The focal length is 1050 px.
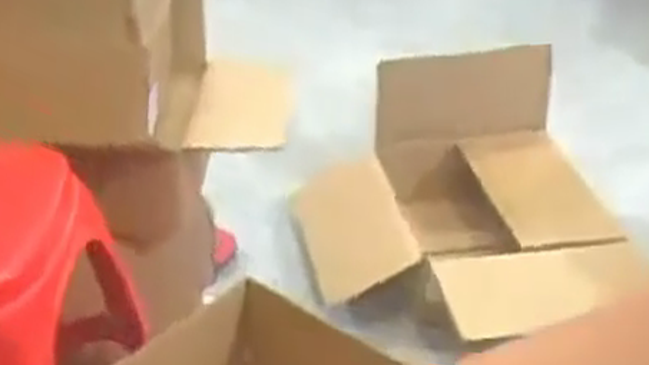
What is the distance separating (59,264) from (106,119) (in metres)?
0.457

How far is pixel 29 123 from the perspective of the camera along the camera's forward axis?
1.628 m

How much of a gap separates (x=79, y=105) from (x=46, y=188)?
44.6 cm

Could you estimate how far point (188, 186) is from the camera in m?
1.296

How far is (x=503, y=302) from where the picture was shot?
152.5 centimetres

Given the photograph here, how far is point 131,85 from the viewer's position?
148.8cm

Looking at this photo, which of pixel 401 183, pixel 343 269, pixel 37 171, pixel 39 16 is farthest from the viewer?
pixel 401 183

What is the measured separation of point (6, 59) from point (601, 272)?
0.900m

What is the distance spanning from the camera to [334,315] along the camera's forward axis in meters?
1.540

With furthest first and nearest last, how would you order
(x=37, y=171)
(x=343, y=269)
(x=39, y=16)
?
1. (x=343, y=269)
2. (x=39, y=16)
3. (x=37, y=171)

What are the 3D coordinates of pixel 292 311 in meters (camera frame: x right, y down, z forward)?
(-0.035, 0.143, 1.170)

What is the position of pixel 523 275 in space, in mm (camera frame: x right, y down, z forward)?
(272, 129, 1498)

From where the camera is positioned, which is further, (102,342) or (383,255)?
(383,255)

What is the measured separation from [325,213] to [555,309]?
1.157ft

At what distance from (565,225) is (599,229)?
6.2cm

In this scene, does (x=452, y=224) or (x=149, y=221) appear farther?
(x=452, y=224)

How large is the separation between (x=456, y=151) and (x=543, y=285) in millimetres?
288

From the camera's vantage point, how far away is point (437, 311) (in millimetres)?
1527

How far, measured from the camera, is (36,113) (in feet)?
5.237

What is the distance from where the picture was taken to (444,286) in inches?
59.10

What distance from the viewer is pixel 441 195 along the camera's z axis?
5.774 ft

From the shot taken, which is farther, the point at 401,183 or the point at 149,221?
the point at 401,183

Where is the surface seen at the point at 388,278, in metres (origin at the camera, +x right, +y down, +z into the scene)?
(0.090, 0.136, 1.511)
